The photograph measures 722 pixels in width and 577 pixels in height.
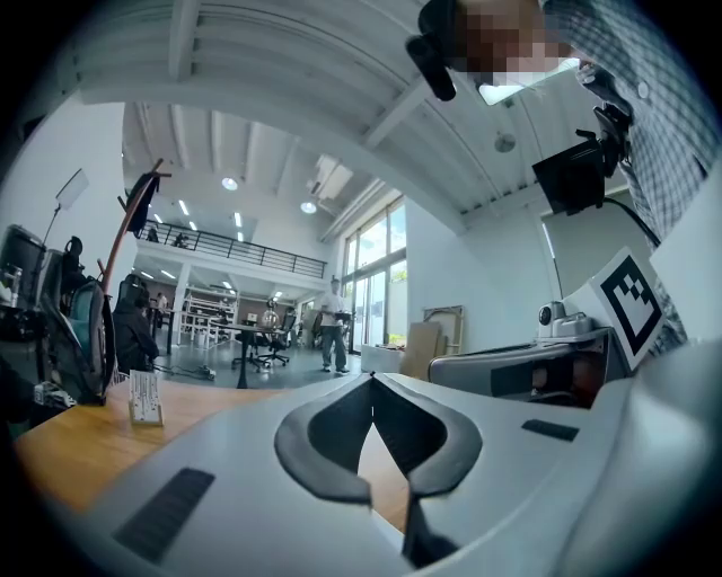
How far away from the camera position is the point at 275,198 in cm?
503.3

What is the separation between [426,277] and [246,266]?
5.277 m

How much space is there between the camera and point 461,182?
6.222 feet

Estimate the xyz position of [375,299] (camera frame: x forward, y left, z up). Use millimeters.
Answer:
(4426, -173, -276)

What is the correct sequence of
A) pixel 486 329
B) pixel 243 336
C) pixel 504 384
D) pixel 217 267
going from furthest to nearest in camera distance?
pixel 217 267 > pixel 486 329 > pixel 243 336 > pixel 504 384

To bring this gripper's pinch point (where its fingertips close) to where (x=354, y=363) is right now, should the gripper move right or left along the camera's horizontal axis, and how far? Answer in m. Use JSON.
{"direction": "left", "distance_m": 0.316}

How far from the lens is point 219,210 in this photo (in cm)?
401.0

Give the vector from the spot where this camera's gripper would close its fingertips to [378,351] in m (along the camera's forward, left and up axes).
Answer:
(2.775, -0.167, -1.045)

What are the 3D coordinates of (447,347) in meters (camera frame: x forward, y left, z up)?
(2.379, -1.193, -0.898)

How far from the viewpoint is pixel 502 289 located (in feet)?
6.452

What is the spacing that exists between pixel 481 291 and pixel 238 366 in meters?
3.876

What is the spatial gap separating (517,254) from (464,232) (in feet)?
3.119

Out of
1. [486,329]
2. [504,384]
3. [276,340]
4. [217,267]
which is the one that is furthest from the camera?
[217,267]

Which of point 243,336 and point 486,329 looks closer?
point 243,336

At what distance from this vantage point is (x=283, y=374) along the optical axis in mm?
2297

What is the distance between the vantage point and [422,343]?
2.624 metres

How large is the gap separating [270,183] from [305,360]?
204.73 inches

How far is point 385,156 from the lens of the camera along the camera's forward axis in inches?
59.39

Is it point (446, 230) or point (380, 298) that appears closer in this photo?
point (446, 230)

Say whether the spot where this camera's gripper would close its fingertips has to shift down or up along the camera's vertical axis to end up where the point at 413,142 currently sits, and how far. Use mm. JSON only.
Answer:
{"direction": "up", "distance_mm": 1611}

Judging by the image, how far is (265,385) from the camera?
1737 mm

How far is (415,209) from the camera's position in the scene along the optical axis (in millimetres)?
3554

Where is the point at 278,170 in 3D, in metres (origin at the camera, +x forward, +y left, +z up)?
(3.944, 2.571, 3.366)

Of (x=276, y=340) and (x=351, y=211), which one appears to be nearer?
(x=276, y=340)

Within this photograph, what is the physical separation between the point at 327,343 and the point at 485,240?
3.151 m

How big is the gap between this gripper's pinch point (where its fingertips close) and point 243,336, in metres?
1.929

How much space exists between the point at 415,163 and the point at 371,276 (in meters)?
3.224
